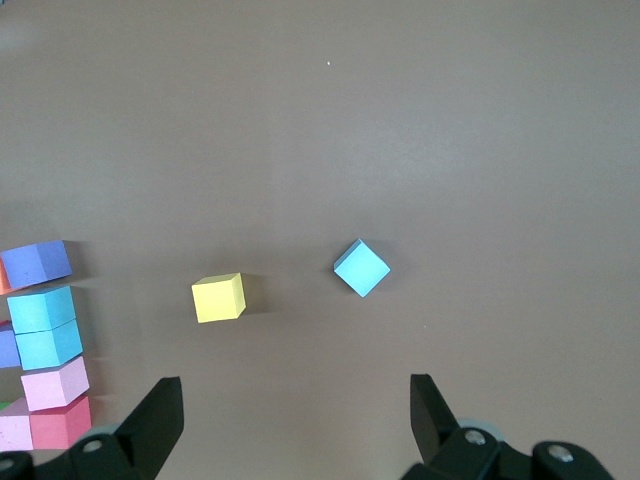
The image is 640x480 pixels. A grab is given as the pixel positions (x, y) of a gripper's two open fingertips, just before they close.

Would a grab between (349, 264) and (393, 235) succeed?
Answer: No

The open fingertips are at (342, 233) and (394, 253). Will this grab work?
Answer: No

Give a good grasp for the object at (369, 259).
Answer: [[342, 247], [379, 284]]

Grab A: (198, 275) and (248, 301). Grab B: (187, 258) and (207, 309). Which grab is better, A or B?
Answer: A

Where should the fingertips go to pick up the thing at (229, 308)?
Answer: [[215, 270], [234, 320]]

